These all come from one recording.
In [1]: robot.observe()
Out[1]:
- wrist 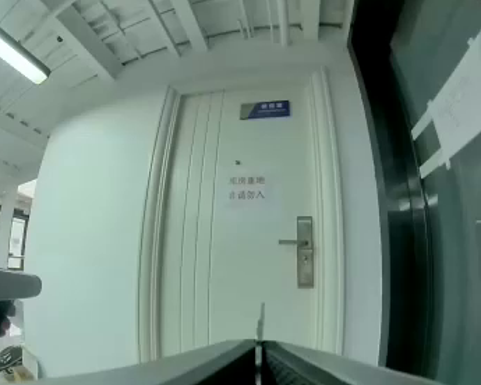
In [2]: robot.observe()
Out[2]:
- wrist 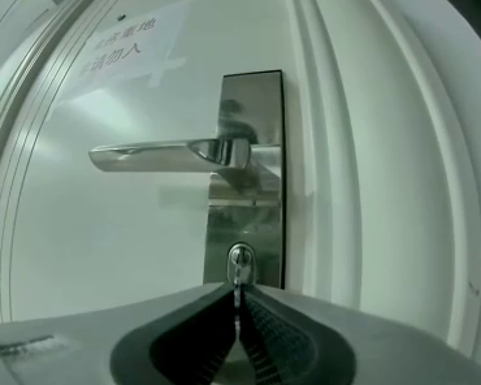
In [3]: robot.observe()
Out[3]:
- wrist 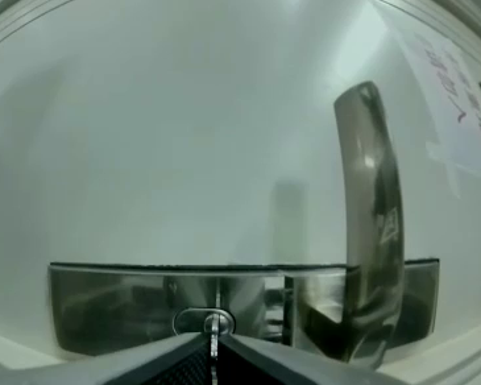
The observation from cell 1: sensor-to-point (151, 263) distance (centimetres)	103.2
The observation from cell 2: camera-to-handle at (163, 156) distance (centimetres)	12.6
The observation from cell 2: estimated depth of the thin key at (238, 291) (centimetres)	9.9
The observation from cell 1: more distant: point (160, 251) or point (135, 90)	point (135, 90)
